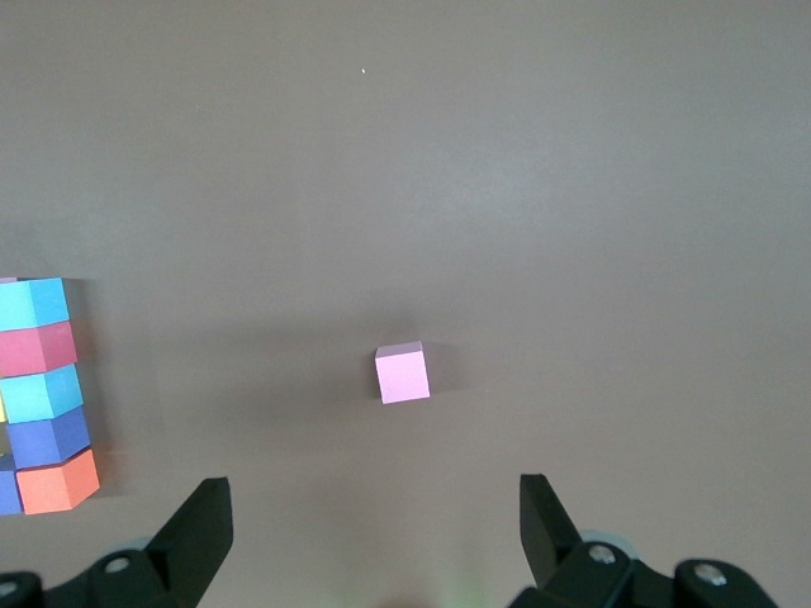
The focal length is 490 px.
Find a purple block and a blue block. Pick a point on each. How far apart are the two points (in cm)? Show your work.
Purple block: pixel (41, 442), depth: about 63.0 cm
Blue block: pixel (46, 395), depth: about 62.2 cm
Offset across the image: about 6.3 cm
Depth offset = 63.0 - 62.2 = 0.8 cm
Total distance = sqrt(offset across the image^2 + depth offset^2) = sqrt(6.3^2 + 0.8^2) = 6.4 cm
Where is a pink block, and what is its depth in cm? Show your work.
Position in the image: (401, 361)
Edge pixels: (397, 345), (406, 399)
Span in pixels = sqrt((406 - 397)^2 + (399 - 345)^2) = 55 px
True span: about 6.9 cm
Distance from the camera = focal length * true span / span in pixels = 490 * 6.9 / 55 = 61.5 cm
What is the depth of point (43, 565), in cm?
72.3
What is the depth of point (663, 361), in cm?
66.4
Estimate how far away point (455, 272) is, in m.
0.654
